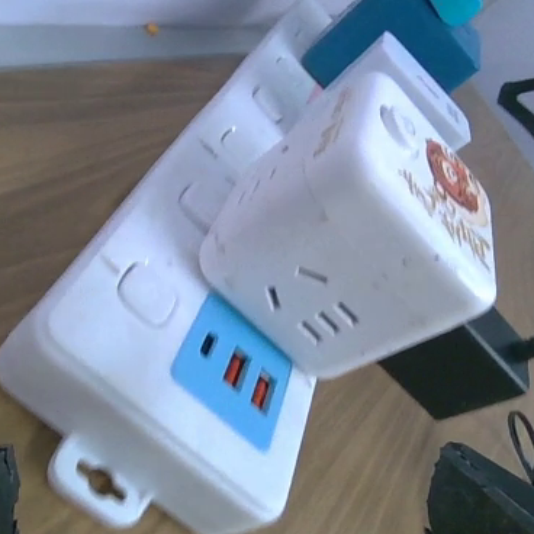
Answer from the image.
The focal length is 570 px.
Wiping the photo from its right edge toward its left edge, which gets reached sooner, the white cube @ (357, 229) or the black plug @ (459, 360)?

the black plug

If you cut out the black plug @ (459, 360) and the white cube @ (357, 229) and pasted them in a row reversing their left-to-right order, which would be leftmost, the black plug @ (459, 360) or the white cube @ (357, 229)?

the black plug

